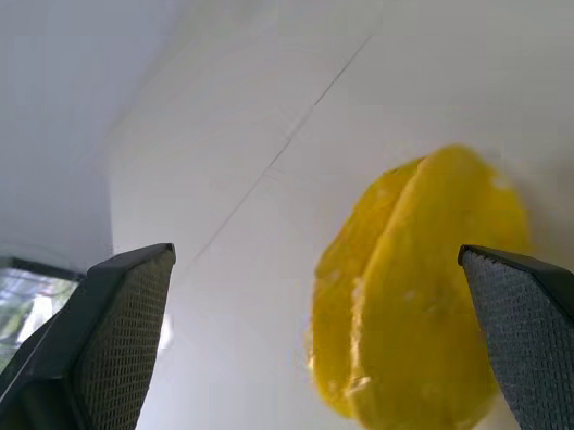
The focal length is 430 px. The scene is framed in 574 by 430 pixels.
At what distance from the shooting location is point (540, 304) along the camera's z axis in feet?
0.237

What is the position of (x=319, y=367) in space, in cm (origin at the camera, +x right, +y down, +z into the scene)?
(0.9, 4.3, 12.0)

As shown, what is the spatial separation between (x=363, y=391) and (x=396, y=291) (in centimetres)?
2.6

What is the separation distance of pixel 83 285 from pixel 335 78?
0.795 feet

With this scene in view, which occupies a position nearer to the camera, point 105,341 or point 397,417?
point 105,341

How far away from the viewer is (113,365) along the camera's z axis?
0.066 metres

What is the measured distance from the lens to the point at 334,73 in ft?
0.934

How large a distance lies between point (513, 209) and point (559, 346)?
72 mm

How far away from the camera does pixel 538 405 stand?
0.073m

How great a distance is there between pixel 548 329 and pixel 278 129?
0.840ft

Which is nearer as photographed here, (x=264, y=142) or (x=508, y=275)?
(x=508, y=275)

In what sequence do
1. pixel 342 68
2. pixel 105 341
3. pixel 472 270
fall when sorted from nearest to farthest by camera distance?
pixel 105 341, pixel 472 270, pixel 342 68

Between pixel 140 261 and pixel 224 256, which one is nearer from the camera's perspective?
pixel 140 261

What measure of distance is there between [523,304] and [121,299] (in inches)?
2.78

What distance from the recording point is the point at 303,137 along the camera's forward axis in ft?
0.922

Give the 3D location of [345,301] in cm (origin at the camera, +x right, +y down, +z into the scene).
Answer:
(1.6, 2.4, 12.0)

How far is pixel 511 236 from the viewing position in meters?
0.127

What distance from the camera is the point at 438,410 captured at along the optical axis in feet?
0.336

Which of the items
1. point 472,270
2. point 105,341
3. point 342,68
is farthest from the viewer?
point 342,68

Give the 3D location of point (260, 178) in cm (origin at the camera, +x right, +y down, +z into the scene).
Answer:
(-1.9, -2.5, 30.4)

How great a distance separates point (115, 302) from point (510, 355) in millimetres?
73

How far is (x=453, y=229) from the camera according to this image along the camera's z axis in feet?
0.392

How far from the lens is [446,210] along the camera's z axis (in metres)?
0.120
